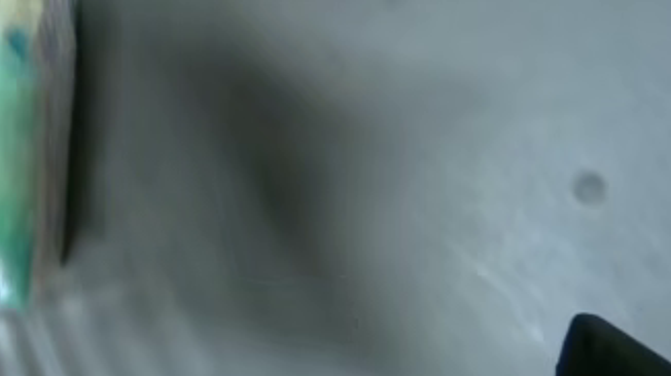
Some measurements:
(1) What's the camera depth reading for the surface at column 122, row 245? Measure in mm. Digits only.
Solution: 163
(2) I want to know how far the surface at column 632, row 370 is from the camera. Measure in mm. Digits only.
Solution: 86
(3) Is the separation between the surface at column 359, row 62 and the camera under 90 mm?
Solution: no
(4) closer one? the surface at column 495, row 311 / the surface at column 66, row 77
Solution: surface at column 66, row 77
(5) How far off is the surface at column 122, row 245 from the surface at column 542, row 212? Measure in mm. Digits only.
Solution: 100
(6) Depth of the surface at column 542, row 212 from the viewer? Measure in mm. Digits only.
Solution: 166
(7) Estimate the distance from the camera to the surface at column 237, row 233. Measure in mm. Digits only.
Solution: 164
